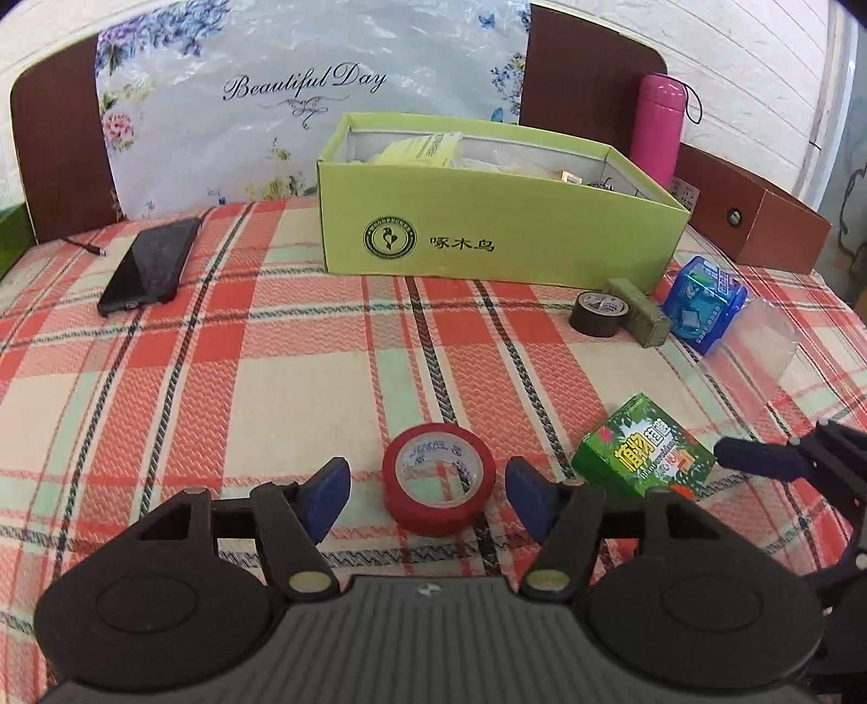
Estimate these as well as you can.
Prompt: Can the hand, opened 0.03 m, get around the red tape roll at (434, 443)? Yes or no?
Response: No.

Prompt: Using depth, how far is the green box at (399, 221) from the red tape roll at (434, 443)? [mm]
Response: roughly 156 mm

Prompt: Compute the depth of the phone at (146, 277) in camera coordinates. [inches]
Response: I'd estimate 10.2 in.

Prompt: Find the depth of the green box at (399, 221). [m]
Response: I'd say 0.256 m.

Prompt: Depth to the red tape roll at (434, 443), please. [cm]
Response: Depth: 17.2 cm.

